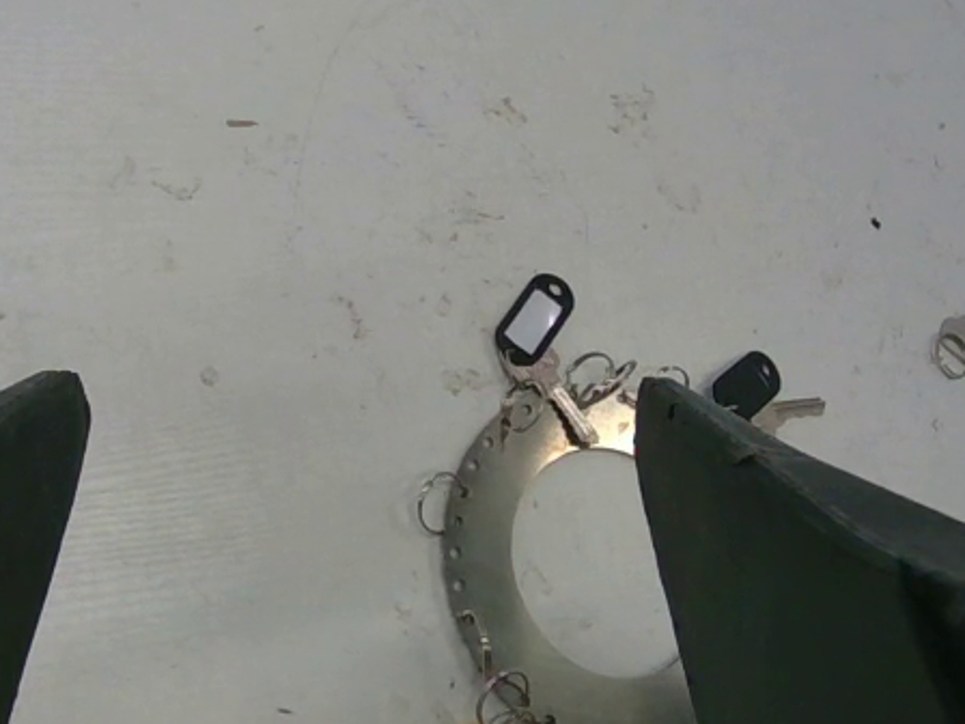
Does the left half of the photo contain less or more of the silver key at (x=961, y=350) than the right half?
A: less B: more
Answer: A
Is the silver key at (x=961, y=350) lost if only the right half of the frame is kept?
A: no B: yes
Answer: A
